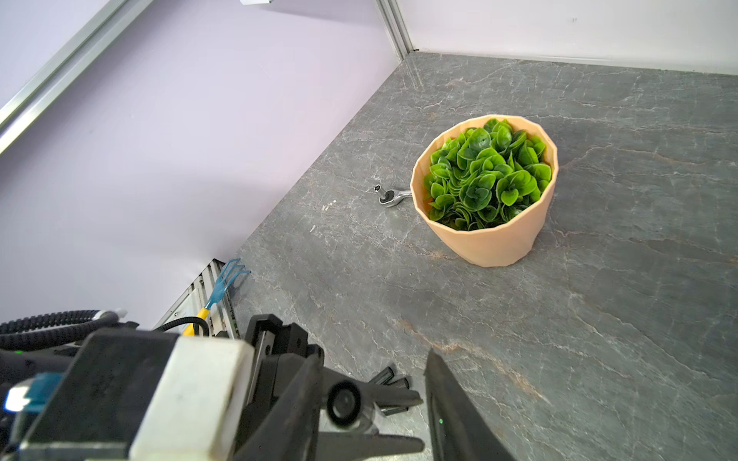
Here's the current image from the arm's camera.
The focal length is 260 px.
Seen from the camera, the spot at (583, 131) lies at a depth of 35.0 centimetres.
Looking through the camera, the spot at (403, 299) is about 36.3 centimetres away.
Looking at the spot at (587, 96) and the spot at (562, 382), the camera sits closer to the spot at (562, 382).
The spot at (252, 83) sits 53.8 centimetres from the camera.
The spot at (417, 384) sits 30.5 centimetres from the camera.
The real-world distance between the spot at (472, 276) and the spot at (417, 384) is approximately 13.9 centimetres.
The distance separating the spot at (252, 83) and the spot at (587, 96) is roughly 59.1 centimetres.
Along the camera's viewing axis, the spot at (472, 276) is 33.2 centimetres out.
